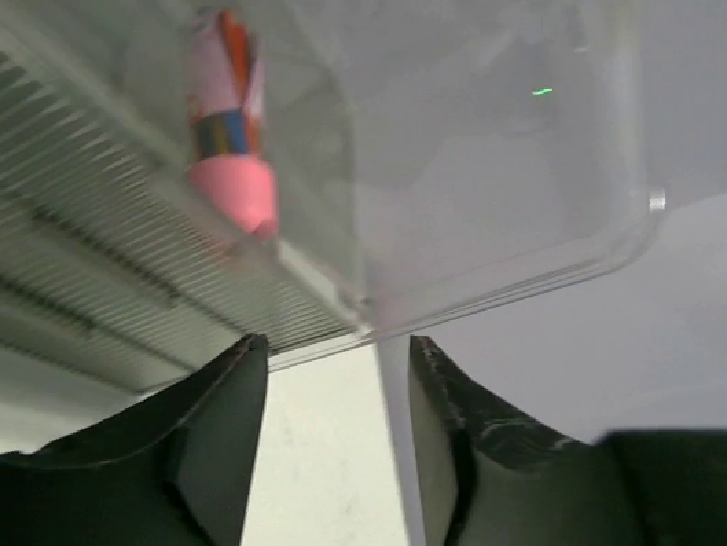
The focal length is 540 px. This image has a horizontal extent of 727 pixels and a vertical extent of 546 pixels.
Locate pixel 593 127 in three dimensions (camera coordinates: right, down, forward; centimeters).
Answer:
(22.6, -14.3, 53.5)

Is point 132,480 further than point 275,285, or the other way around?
point 275,285

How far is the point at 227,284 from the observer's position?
0.809 ft

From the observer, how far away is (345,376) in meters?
0.67

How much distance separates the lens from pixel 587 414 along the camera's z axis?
0.69 m

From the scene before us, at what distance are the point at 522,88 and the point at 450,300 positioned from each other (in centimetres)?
38.5

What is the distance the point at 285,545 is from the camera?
43.3 centimetres

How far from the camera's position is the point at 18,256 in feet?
0.67

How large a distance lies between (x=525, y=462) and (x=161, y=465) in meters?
0.05

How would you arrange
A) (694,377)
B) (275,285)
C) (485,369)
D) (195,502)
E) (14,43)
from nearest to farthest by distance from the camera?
1. (195,502)
2. (14,43)
3. (275,285)
4. (694,377)
5. (485,369)

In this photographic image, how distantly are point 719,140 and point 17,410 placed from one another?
70.3 centimetres

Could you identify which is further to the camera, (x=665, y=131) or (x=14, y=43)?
(x=665, y=131)

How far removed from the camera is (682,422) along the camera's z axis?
25.21 inches

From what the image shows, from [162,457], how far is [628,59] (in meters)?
0.52

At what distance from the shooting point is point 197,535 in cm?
8.6

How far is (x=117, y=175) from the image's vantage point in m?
0.18

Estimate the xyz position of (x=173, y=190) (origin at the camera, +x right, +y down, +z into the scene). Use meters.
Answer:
(-0.067, -0.029, 0.190)

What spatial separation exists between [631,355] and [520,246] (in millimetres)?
197

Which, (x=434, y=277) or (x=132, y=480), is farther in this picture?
(x=434, y=277)

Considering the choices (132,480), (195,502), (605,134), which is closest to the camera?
(132,480)

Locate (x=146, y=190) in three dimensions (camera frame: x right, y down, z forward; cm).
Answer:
(-7.7, -2.9, 18.9)

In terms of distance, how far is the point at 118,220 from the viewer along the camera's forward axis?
0.20 metres

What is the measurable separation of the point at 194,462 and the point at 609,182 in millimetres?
629
